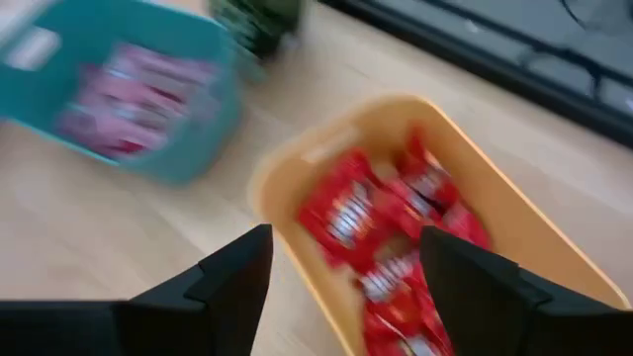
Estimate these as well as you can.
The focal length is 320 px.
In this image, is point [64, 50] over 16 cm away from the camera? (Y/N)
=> Y
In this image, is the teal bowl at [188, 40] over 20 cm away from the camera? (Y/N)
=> Y
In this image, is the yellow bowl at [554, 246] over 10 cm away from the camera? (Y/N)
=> Y
